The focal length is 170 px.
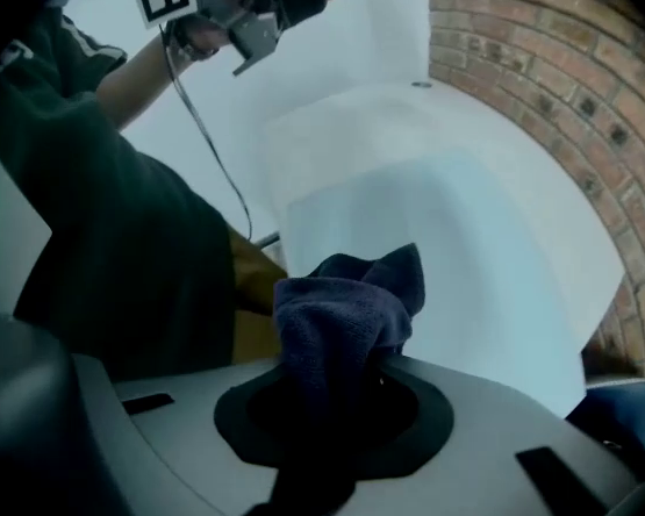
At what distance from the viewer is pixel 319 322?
82mm

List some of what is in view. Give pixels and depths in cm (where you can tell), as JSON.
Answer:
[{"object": "sheet", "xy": [481, 258], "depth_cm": 16.6}, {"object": "cloth", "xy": [346, 310]}]

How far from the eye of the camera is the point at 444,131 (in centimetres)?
26.3

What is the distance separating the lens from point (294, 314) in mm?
83

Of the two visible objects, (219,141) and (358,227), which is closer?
(358,227)

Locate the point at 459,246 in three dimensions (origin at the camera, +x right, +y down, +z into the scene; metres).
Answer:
(0.167, -0.015, 0.180)

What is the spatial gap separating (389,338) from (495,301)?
0.165 metres

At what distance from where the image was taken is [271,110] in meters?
0.476

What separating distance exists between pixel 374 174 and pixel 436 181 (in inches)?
3.79

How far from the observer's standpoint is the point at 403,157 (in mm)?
259

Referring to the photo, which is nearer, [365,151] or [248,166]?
[365,151]

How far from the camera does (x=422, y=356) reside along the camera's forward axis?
5.82 inches

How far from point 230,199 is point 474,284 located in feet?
3.255

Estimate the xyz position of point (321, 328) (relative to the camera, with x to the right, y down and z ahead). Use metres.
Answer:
(-0.001, 0.034, 0.082)

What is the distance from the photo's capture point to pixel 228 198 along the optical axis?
0.829m

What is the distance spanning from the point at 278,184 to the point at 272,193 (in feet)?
0.076

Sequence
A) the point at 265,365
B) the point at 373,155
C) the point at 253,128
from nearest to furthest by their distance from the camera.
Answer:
1. the point at 265,365
2. the point at 373,155
3. the point at 253,128

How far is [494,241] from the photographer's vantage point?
0.551ft
